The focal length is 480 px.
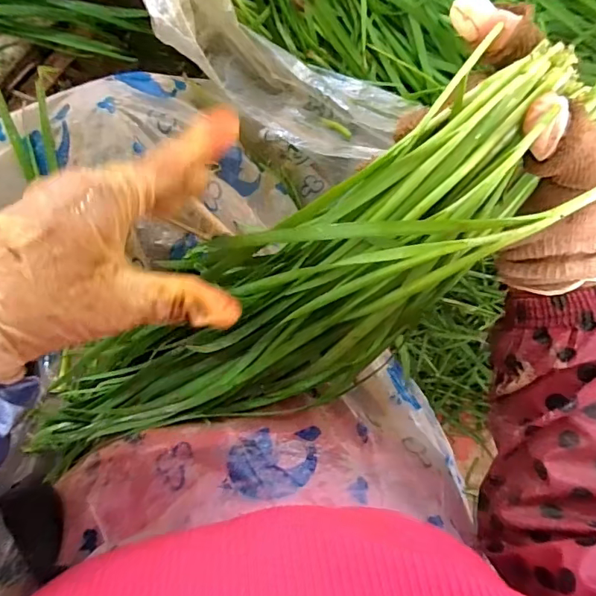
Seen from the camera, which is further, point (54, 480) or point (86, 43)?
point (86, 43)

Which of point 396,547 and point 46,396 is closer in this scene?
point 396,547

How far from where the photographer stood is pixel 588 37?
19.28 inches

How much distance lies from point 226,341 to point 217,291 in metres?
0.079

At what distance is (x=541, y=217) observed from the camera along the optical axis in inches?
7.88

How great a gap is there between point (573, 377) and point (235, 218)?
0.834 feet

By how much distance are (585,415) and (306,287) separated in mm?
174

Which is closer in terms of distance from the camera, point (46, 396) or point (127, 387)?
point (127, 387)

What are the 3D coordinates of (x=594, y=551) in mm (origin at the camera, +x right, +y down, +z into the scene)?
(153, 131, 237)

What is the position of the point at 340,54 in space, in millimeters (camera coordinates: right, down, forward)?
(42, -235, 466)

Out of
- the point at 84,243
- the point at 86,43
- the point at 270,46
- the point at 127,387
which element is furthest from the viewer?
the point at 86,43

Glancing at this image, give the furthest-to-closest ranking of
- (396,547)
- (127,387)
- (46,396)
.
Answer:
(46,396)
(127,387)
(396,547)

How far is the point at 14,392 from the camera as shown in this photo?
21.3cm

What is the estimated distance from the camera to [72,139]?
1.147 ft

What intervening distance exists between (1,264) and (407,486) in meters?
0.251

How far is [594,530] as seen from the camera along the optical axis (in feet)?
0.831

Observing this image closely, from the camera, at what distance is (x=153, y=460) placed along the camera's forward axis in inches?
11.17

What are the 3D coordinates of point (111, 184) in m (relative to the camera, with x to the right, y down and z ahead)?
(-0.078, -0.047, 0.201)

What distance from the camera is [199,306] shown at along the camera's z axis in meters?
0.223

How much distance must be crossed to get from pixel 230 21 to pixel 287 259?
25.6 centimetres

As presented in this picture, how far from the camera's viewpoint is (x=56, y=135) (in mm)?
357

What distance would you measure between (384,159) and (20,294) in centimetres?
17.0

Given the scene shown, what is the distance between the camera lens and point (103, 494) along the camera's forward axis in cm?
28.2
